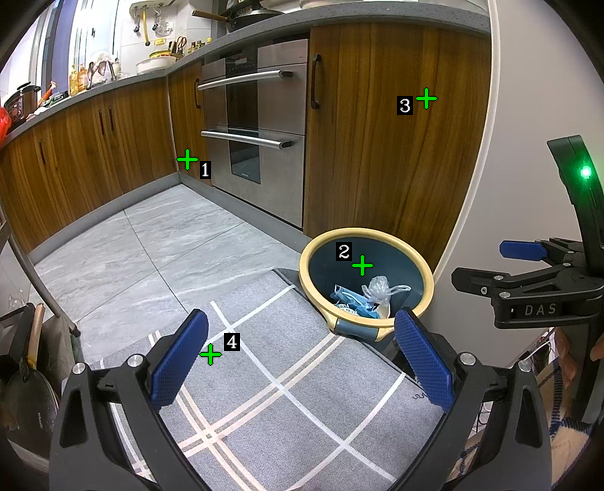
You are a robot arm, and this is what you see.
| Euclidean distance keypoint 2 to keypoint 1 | 1.15 m |
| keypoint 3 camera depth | 0.34 m |
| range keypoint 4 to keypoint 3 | 0.60 m |
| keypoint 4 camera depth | 0.31 m |
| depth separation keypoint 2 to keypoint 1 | 0.62 m |
